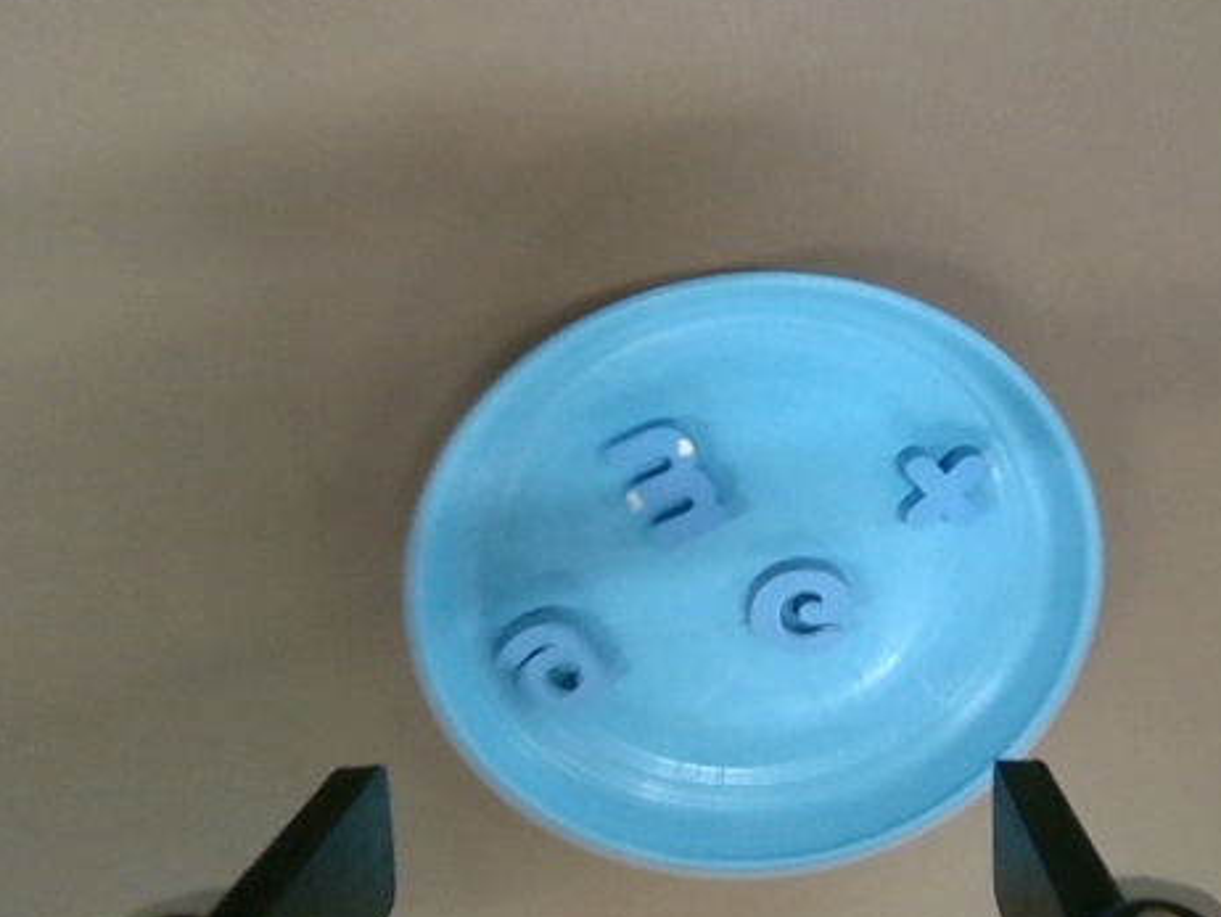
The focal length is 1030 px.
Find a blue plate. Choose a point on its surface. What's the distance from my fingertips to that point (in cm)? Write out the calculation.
Where the fingertips would meet: pixel (691, 780), depth ~ 16.4 cm
Blue plate: pixel (757, 561), depth ~ 31.3 cm
Ahead = object depth - fingertip depth = 31.3 - 16.4 = 14.9 cm
Right of the fingertips ~ 1.0 cm
Down from the fingertips ~ -1.3 cm
Distance = sqrt(ahead**2 + right**2 + down**2) = sqrt(14.9**2 + 1.0**2 + (-1.3)**2) = 15.0 cm
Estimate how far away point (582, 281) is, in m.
0.281
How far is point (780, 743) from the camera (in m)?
0.337
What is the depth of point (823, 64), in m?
0.265
